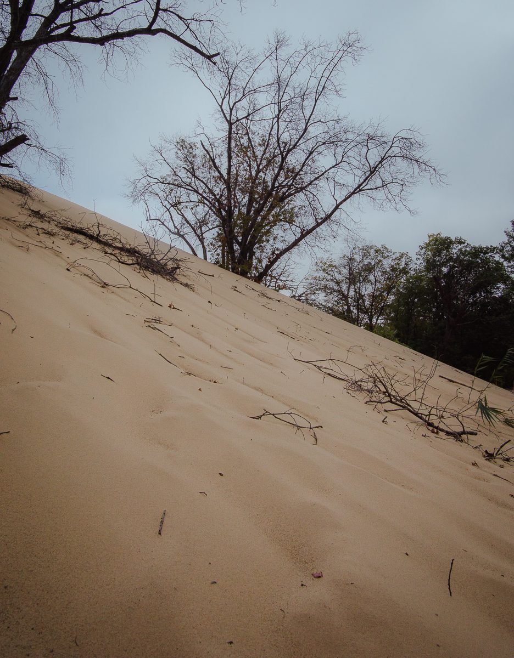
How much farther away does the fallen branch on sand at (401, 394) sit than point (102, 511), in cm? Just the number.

224

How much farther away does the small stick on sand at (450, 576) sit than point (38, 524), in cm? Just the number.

22

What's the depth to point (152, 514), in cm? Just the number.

145

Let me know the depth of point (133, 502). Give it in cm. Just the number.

146

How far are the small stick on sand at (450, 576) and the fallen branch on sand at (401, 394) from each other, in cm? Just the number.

222

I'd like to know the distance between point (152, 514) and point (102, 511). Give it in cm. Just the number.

17

